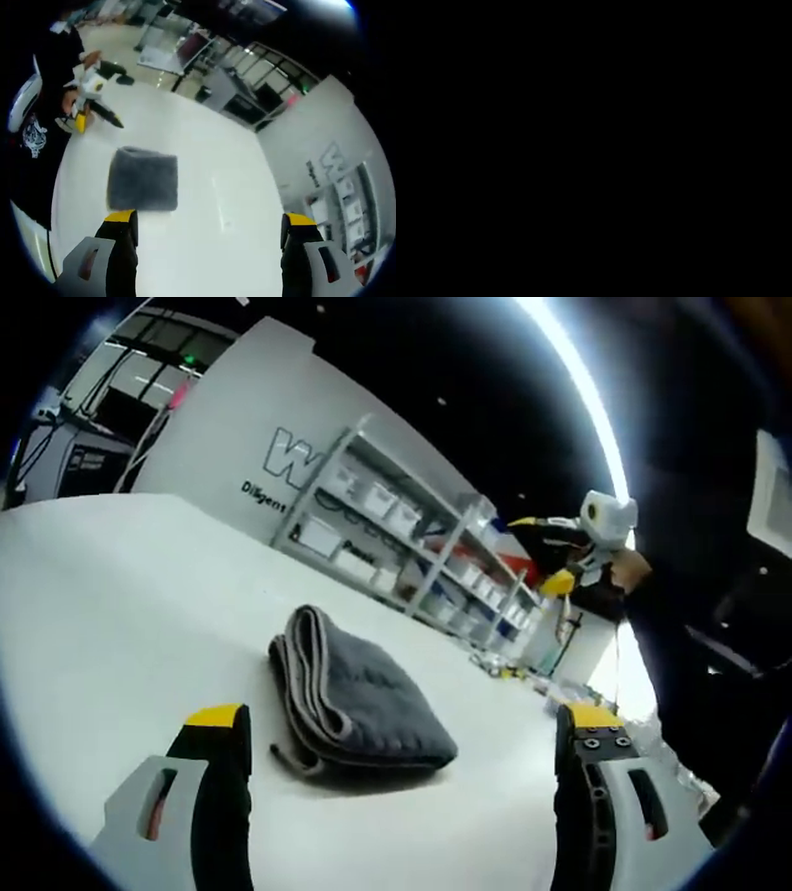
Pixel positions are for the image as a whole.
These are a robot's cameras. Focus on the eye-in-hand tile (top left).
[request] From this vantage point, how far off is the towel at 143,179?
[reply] 0.296 meters.
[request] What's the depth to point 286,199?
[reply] Maybe 2.111 meters.
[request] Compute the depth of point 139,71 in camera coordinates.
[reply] It's 1.860 meters away.
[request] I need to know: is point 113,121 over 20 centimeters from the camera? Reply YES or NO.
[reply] YES.
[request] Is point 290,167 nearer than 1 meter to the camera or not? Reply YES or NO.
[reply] NO.
